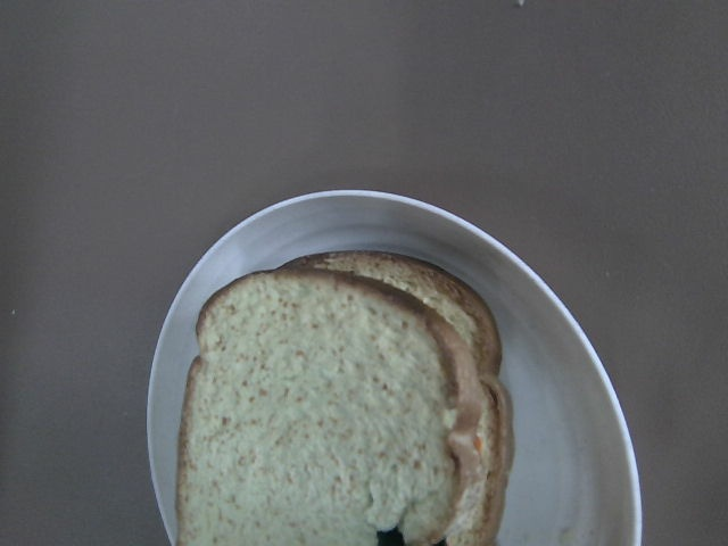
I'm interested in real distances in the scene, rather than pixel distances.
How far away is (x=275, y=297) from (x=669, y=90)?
0.462 feet

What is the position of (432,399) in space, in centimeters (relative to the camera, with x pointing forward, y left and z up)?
(14.2, -1.8, -3.5)

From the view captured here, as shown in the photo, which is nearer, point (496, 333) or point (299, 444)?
point (299, 444)

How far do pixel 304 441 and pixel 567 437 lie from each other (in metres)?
0.089

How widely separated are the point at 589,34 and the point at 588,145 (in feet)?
0.120

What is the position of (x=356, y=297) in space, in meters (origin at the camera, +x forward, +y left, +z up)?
(0.153, 0.003, -0.008)

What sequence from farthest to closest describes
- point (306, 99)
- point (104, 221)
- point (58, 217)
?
point (58, 217) > point (104, 221) > point (306, 99)

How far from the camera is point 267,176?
24.1 centimetres

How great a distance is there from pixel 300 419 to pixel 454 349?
56mm

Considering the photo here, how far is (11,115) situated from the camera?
334mm

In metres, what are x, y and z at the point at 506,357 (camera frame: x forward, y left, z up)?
(0.188, -0.051, -0.031)

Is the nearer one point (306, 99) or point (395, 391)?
point (395, 391)

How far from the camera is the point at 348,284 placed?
155 millimetres

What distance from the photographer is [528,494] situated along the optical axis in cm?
18.8

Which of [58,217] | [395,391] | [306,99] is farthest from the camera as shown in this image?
[58,217]

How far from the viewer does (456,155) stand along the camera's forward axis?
0.198 meters

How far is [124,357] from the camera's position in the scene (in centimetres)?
29.2

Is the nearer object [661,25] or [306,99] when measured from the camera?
[661,25]

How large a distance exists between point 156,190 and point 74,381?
132 millimetres

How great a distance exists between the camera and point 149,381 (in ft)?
0.929

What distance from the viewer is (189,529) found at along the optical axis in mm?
194

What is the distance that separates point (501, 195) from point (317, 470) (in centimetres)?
11.3

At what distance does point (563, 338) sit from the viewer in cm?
17.3
